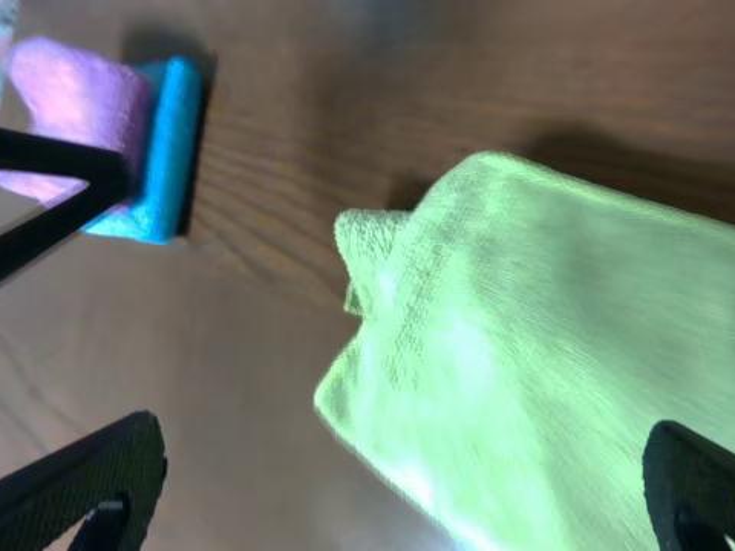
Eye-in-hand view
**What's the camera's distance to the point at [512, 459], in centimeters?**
Looks like 14.2 centimeters.

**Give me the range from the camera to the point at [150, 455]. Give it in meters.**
0.095 meters from the camera.

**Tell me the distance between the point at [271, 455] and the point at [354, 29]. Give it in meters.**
Straight line: 0.233 meters.

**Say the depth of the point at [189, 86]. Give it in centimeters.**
Approximately 34.0 centimeters.

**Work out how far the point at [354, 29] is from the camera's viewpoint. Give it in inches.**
10.2 inches from the camera.

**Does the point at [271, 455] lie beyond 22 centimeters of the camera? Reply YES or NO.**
YES

